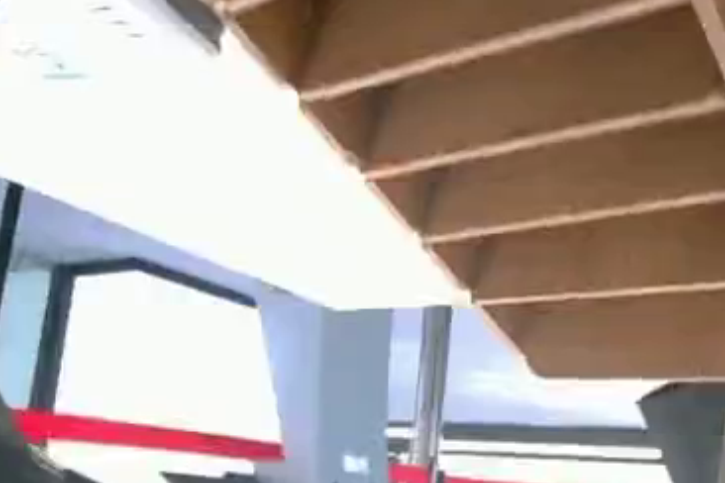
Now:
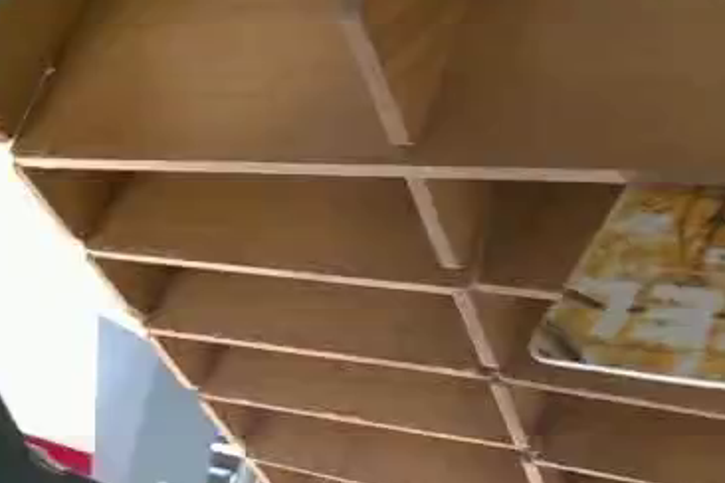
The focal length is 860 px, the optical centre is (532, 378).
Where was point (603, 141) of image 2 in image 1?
out of view
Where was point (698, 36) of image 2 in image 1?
out of view
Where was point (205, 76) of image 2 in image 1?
out of view
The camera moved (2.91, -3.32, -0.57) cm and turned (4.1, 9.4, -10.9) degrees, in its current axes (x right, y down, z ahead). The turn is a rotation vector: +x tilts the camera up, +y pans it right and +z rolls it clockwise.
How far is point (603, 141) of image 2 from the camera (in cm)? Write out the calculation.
Match in image 1: out of view, so can't triangulate
Estimated depth ~ 11.4 cm
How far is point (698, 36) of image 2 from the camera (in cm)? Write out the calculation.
Match in image 1: out of view, so can't triangulate
Estimated depth ~ 11.6 cm
